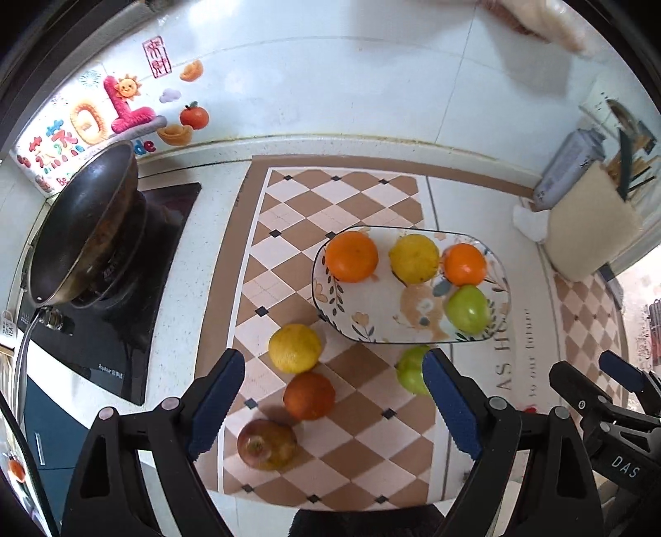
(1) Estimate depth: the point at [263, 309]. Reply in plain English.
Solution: The point at [263, 309] appears at a camera distance of 32.5 cm.
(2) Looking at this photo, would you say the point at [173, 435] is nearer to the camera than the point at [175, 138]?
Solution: Yep.
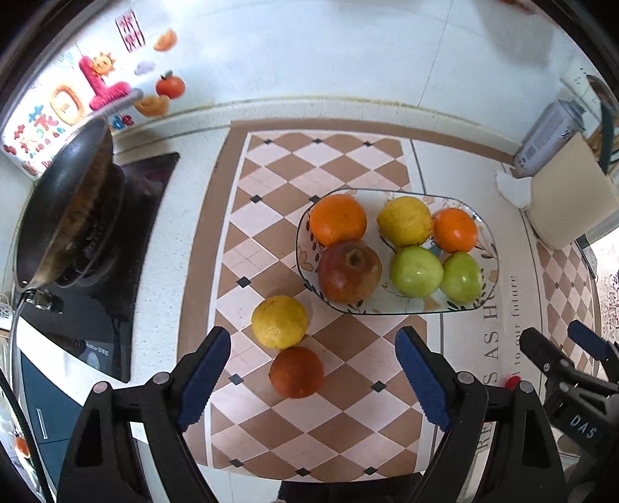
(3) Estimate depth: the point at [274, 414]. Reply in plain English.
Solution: The point at [274, 414] appears at a camera distance of 22.9 cm.
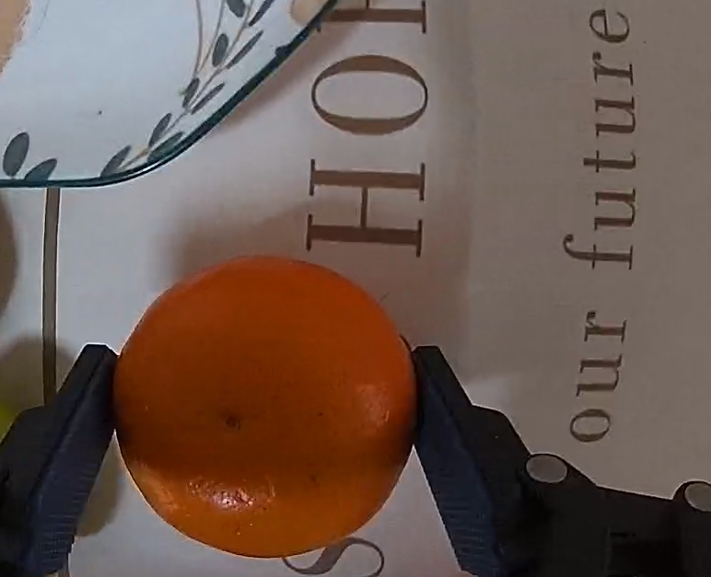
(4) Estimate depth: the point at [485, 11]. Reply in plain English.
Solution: The point at [485, 11] appears at a camera distance of 12.9 cm.
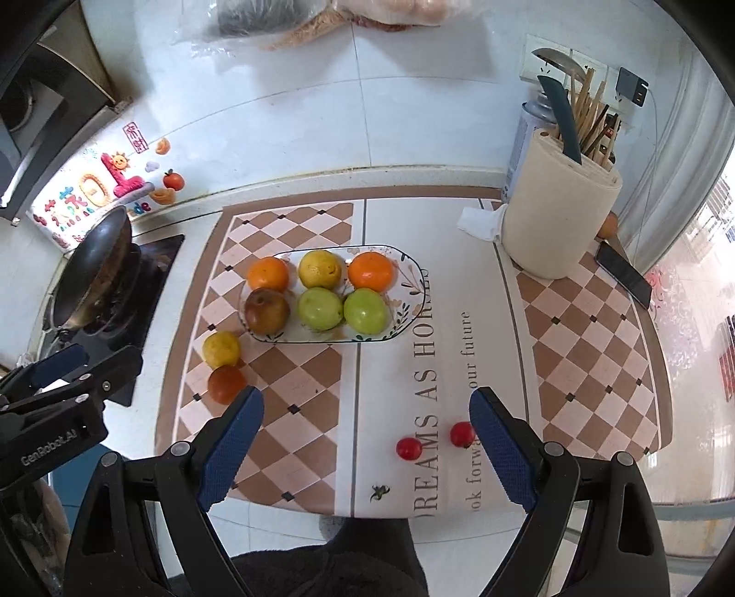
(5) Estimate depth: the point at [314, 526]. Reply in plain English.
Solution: The point at [314, 526] appears at a camera distance of 88.2 cm.
